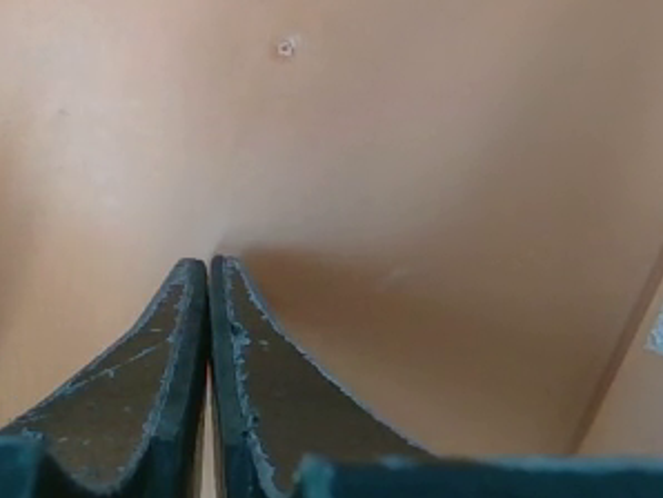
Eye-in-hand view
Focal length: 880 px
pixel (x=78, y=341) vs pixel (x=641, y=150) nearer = pixel (x=641, y=150)
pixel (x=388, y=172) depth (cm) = 14.2
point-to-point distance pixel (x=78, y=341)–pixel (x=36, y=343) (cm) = 1.0
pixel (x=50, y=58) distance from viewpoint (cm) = 15.8
